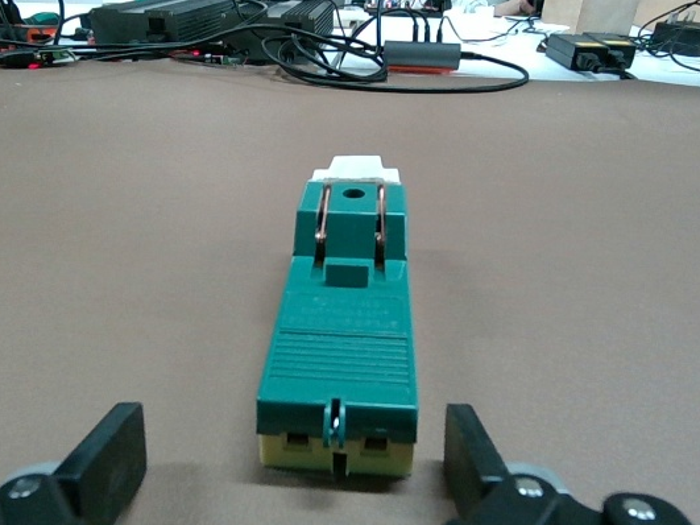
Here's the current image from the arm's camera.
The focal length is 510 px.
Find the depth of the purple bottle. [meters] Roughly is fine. I don't see a purple bottle.
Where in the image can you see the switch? <342, 334>
